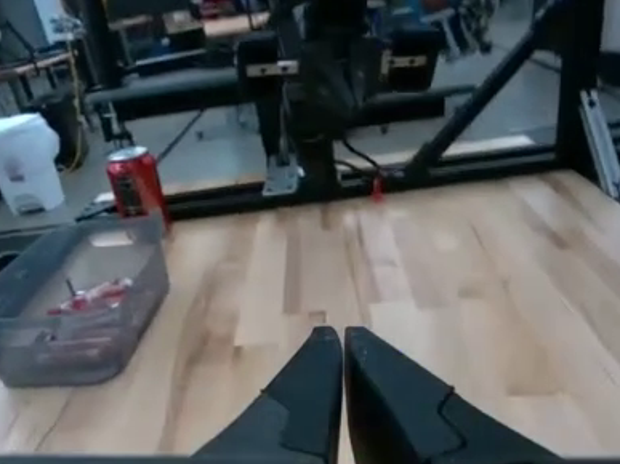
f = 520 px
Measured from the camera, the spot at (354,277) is 565 millimeters away.
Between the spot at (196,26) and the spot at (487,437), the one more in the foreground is the spot at (487,437).
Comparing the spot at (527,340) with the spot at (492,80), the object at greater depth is the spot at (492,80).
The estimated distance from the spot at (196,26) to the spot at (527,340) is 1271 millimeters.
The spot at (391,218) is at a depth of 688 millimeters.
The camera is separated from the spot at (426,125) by 1114 millimeters.
